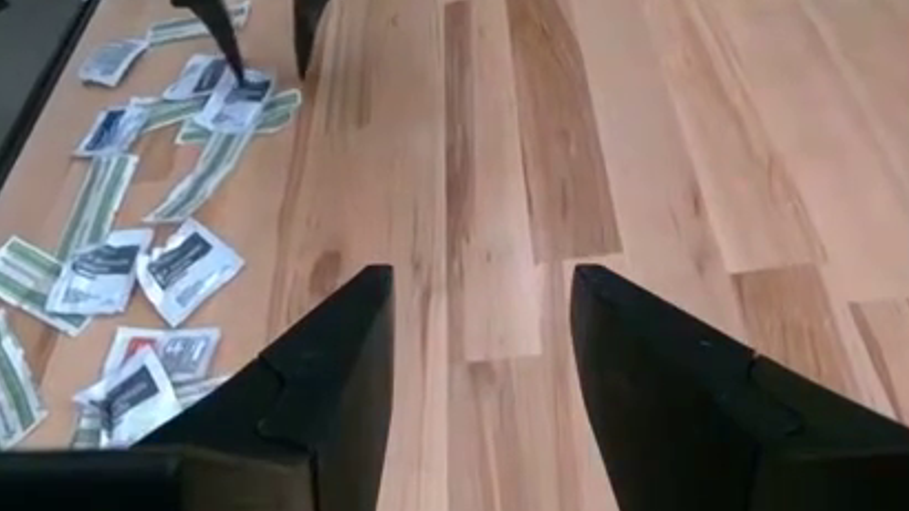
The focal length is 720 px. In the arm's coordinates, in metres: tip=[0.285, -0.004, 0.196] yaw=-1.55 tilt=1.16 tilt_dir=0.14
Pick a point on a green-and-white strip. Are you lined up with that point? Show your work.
Green-and-white strip: at (1, 388)
Going straight down, the gripper lands: below the image
Error right in the image ≈ -0.293 m
Error up in the image ≈ 0.117 m
Image right, in the arm's axes = (cos(yaw), sin(yaw)) = (cos(-1.55), sin(-1.55)) = (0.021, -1.000)
Image up, in the arm's axes = (-sin(yaw), cos(yaw)) = (1.000, 0.021)
Move = error right × image right + error up × image up = -0.293 × (0.021, -1.000) + 0.117 × (1.000, 0.021) = (0.111, 0.295) m
Target = tip + move = (0.285, -0.004) + (0.111, 0.295) = (0.396, 0.291) m
Distance to move = √(0.111² + 0.295²) = 0.315 m
Lined up (within 0.02 m)? 0.315 ≥ 0.02, so no
